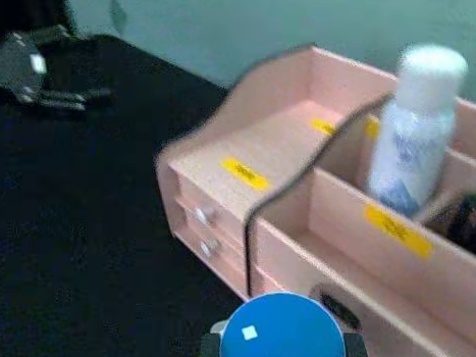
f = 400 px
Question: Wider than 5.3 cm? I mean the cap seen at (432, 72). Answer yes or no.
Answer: no

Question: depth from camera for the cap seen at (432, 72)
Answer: 21.3 cm

